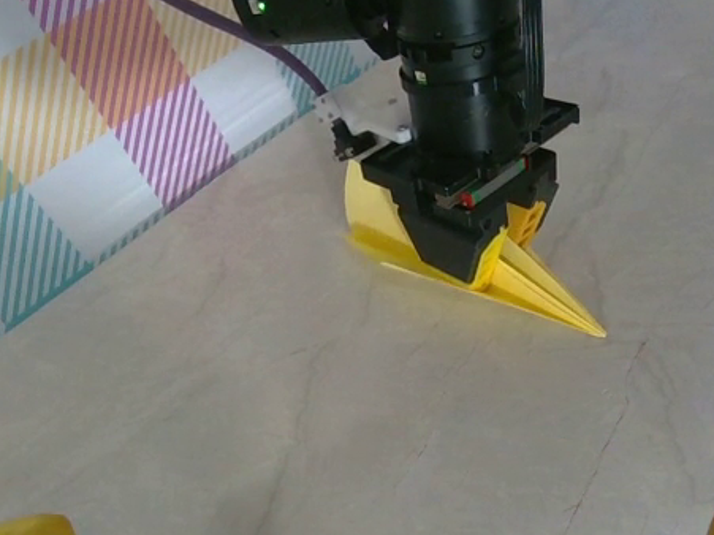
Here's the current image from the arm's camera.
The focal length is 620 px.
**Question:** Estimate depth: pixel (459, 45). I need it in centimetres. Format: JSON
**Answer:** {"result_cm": 26.8}

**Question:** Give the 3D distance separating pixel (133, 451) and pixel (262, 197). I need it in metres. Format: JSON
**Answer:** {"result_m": 0.252}

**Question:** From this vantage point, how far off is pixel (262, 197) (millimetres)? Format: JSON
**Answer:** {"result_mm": 551}

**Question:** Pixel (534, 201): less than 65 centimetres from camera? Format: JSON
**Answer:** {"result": true}

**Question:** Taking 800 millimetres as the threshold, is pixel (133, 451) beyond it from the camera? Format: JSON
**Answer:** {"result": false}

